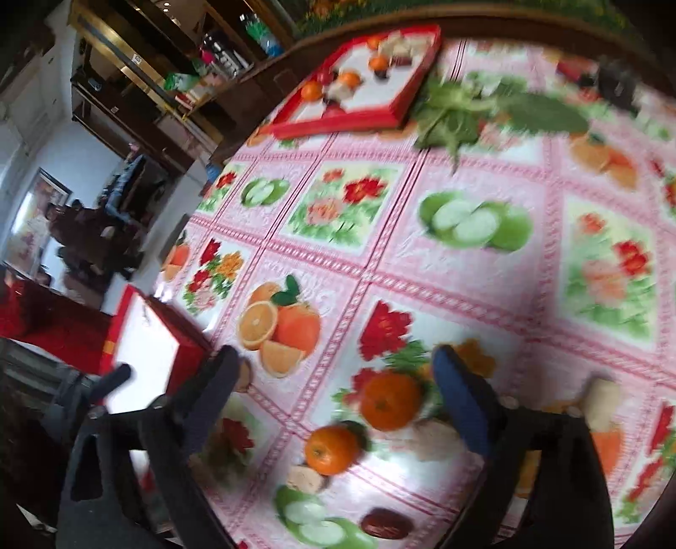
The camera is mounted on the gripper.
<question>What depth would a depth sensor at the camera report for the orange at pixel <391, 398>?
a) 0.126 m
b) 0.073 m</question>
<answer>a</answer>
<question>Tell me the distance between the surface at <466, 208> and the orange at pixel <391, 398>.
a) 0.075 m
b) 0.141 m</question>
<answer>b</answer>
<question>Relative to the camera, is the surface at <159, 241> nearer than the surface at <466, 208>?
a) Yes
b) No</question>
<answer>b</answer>
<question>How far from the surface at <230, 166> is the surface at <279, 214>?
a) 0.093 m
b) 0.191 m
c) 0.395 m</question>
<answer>b</answer>
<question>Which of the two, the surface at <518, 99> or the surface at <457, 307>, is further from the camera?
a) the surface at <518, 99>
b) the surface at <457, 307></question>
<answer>a</answer>
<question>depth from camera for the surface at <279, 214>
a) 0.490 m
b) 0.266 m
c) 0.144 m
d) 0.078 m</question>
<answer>b</answer>
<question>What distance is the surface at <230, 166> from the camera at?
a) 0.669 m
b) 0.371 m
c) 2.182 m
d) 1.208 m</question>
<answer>b</answer>
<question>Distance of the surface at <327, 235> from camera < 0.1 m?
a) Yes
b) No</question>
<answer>b</answer>
